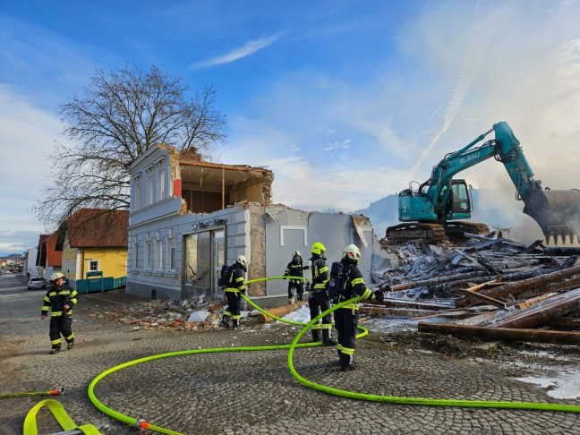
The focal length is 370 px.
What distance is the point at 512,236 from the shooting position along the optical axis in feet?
60.4

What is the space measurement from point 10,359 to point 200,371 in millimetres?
4371

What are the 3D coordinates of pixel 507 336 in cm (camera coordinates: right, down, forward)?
(380, 209, 654)

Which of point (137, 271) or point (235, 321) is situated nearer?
point (235, 321)

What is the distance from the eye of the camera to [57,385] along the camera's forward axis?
5488 millimetres

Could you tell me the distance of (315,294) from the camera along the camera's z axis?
7.60m

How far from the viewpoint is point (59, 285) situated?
7.94 meters

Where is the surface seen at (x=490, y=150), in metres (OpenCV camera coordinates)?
(9.12, -3.04, 17.06)

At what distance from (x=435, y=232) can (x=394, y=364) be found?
14860mm

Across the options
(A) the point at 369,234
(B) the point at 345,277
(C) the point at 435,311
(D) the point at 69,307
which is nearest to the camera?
(B) the point at 345,277

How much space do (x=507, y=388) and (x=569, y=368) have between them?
1.42 metres

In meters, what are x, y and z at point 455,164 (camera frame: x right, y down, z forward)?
(8.37, -2.70, 18.97)

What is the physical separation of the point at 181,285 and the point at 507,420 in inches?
565

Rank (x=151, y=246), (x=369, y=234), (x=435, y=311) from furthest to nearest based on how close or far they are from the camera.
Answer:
(x=151, y=246)
(x=369, y=234)
(x=435, y=311)

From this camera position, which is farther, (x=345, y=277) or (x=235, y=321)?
(x=235, y=321)

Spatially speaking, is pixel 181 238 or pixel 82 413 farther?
pixel 181 238

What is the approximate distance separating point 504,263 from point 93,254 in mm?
32397

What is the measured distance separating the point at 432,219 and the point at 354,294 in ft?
51.9

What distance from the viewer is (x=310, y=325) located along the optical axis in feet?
19.8

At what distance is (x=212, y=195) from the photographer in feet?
77.8

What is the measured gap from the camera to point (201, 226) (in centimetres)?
1498

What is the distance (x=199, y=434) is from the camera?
3.67 m

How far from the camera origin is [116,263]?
35.0 meters
